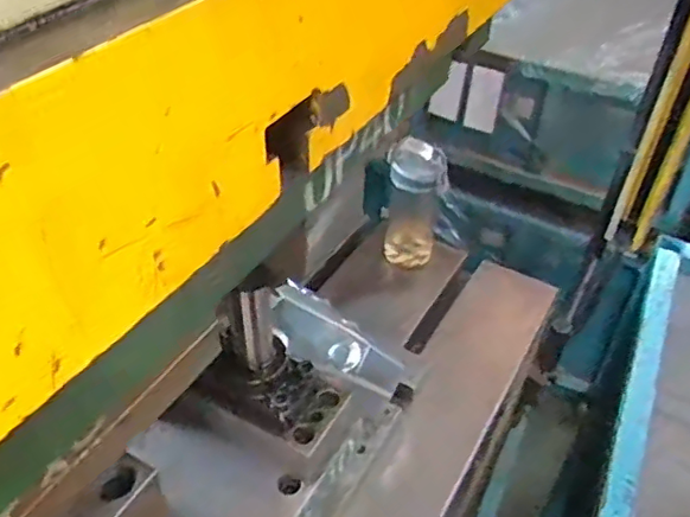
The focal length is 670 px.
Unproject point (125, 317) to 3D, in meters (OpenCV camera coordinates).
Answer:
(-0.076, 0.020, 0.230)

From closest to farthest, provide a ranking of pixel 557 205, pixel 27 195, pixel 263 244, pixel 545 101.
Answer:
1. pixel 27 195
2. pixel 263 244
3. pixel 545 101
4. pixel 557 205

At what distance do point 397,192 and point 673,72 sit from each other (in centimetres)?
34.8

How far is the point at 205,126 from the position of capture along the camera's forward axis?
0.230 m

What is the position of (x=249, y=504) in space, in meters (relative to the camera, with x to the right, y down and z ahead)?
(-0.080, 0.205, 0.555)

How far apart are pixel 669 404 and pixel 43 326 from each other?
4.353 ft

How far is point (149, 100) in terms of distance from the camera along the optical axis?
204mm

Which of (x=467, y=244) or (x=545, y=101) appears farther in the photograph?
(x=467, y=244)

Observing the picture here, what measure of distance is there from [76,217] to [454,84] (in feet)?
5.371

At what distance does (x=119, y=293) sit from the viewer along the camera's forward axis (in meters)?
0.222

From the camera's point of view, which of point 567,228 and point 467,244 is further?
point 467,244

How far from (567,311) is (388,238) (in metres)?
0.267

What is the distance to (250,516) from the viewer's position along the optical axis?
0.553m

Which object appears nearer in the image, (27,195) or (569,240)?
(27,195)

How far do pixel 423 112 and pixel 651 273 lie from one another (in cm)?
87.5

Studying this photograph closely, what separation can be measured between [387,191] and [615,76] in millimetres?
1061

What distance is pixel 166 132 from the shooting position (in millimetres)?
213

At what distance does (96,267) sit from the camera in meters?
0.208

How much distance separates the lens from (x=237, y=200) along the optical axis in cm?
26.5

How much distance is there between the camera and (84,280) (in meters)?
0.206

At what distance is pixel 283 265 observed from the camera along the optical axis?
39.8 centimetres

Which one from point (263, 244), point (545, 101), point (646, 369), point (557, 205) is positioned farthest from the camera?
point (557, 205)

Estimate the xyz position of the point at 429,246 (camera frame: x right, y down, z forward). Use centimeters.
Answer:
(12.3, -1.8, 96.8)
